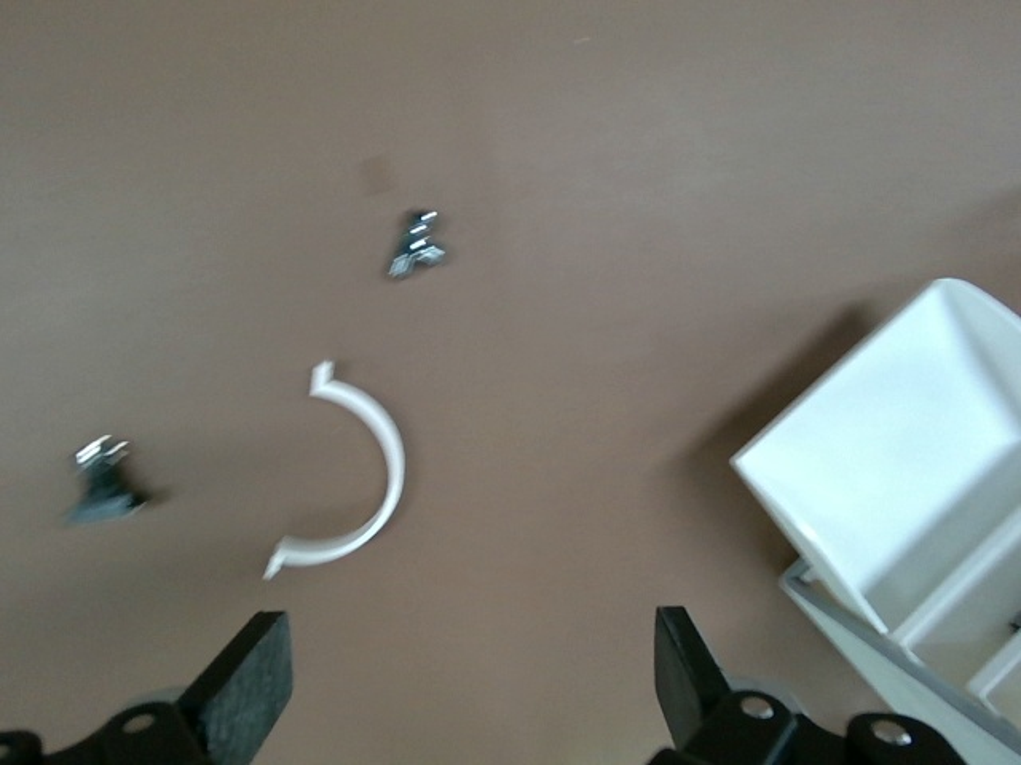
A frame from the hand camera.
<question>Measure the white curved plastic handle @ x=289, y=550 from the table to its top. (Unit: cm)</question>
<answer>1.5</answer>
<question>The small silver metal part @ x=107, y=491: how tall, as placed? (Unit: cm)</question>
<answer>2.0</answer>
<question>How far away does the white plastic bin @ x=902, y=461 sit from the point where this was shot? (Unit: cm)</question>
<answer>61.1</answer>
